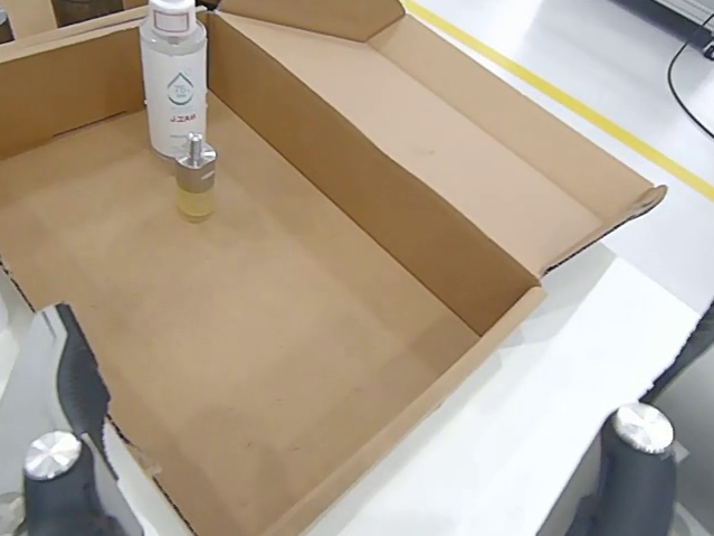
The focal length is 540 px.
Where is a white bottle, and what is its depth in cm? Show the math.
Position in the image: (173, 39)
Endpoints: (141, 53), (205, 50)
Apparent span = sqrt((205 - 141)^2 + (53 - 50)^2) = 64 px
True span ≈ 3.9 cm
Depth = focal length * true span / apparent span = 540 * 3.9 / 64 = 32.9 cm
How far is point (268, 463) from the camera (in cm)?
28.0
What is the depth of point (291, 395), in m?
0.306
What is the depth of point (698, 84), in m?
2.298
